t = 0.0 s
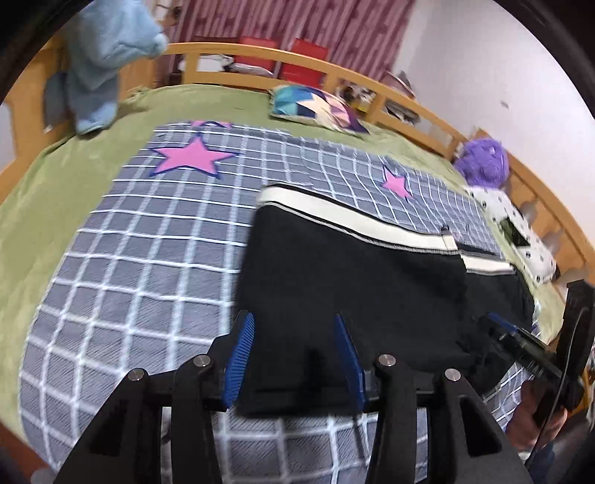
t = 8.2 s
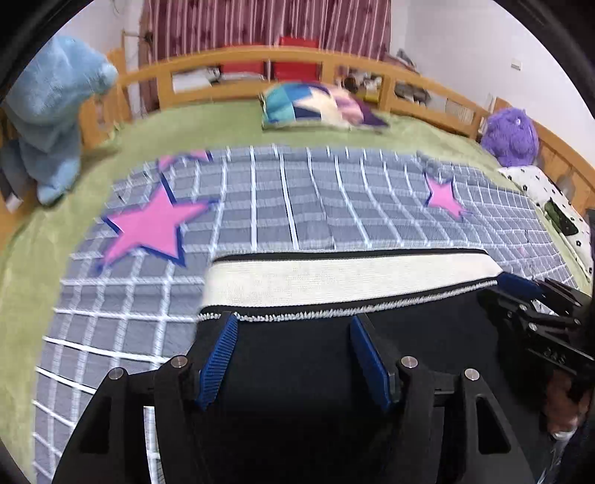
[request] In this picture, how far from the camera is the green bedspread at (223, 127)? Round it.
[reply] 52 centimetres.
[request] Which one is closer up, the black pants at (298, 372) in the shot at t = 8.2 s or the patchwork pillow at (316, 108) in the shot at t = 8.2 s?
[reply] The black pants.
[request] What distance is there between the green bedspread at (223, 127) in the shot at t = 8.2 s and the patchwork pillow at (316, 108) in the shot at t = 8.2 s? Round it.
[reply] 25 centimetres.
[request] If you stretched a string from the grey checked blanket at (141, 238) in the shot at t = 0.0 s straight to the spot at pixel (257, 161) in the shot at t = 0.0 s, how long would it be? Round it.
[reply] 26 centimetres.
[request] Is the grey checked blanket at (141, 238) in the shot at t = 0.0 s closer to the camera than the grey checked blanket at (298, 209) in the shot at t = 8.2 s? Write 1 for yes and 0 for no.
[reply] 1
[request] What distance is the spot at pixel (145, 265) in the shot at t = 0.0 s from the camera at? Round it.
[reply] 20 centimetres.
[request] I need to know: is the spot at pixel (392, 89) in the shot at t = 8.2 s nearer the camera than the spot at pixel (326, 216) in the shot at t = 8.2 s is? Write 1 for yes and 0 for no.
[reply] 0
